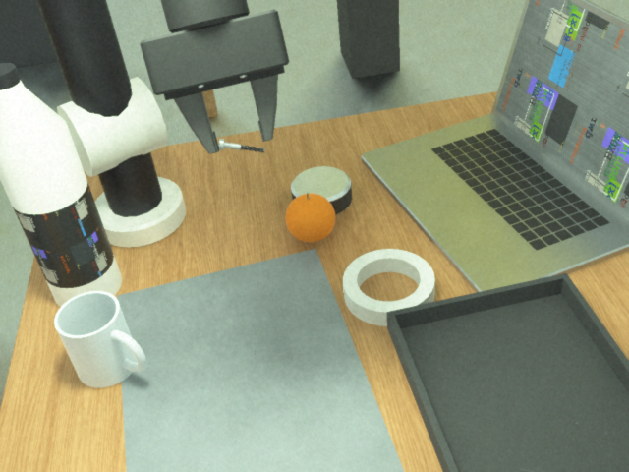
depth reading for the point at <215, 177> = 43.9 inches
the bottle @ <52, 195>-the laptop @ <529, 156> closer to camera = The bottle
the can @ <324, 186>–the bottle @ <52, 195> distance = 14.5 inches
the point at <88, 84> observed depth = 34.3 inches
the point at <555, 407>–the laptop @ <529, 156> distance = 17.2 inches
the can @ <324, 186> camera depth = 39.8 inches
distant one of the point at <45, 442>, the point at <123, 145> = The point at <123, 145>
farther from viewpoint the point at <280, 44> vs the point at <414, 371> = The point at <414, 371>
